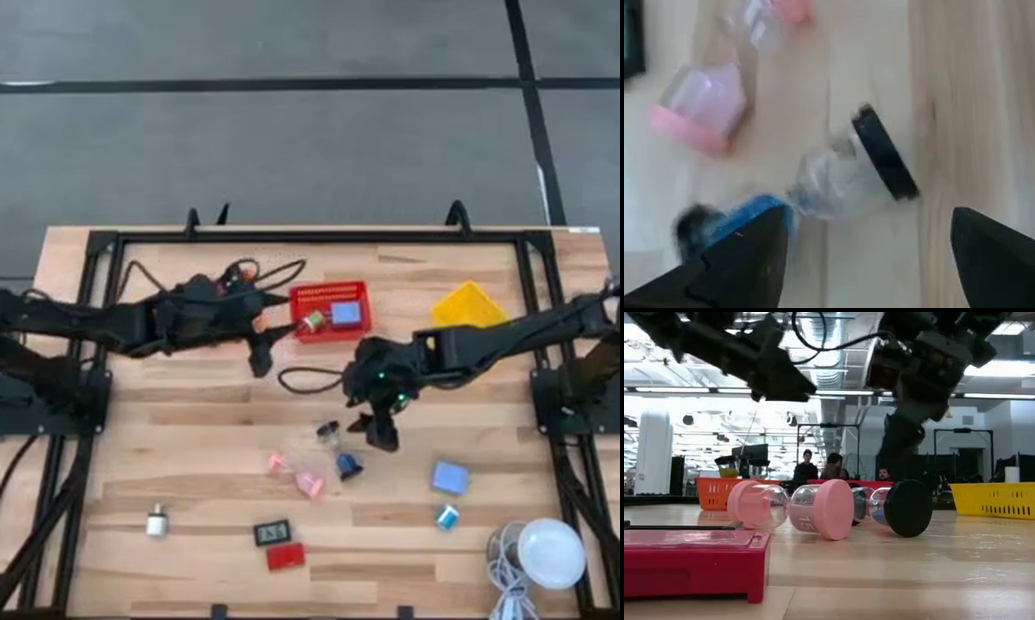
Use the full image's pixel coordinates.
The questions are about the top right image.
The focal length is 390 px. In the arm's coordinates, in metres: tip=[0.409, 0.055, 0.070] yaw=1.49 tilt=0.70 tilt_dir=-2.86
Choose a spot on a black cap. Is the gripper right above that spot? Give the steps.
Black cap: at (885, 153)
Where the gripper would land: (904, 241)
Error right in the picture ~ 0.000 m
Error up in the picture ~ 0.030 m
Picture right, in the arm's axes = (cos(yaw), sin(yaw)) = (cos(1.49), sin(1.49)) = (0.081, 0.997)
Picture up, in the arm's axes = (-sin(yaw), cos(yaw)) = (-0.997, 0.081)
Move = error right * picture right + error up * picture up = 0.000 * (0.081, 0.997) + 0.030 * (-0.997, 0.081) = (-0.030, 0.002) m
Target = tip + move = (0.409, 0.055) + (-0.030, 0.002) = (0.379, 0.057) m
Distance to move = sqrt((-0.030)**2 + 0.002**2) = 0.030 m
Lined up (within 0.02 m)? 0.030 >= 0.02, so no
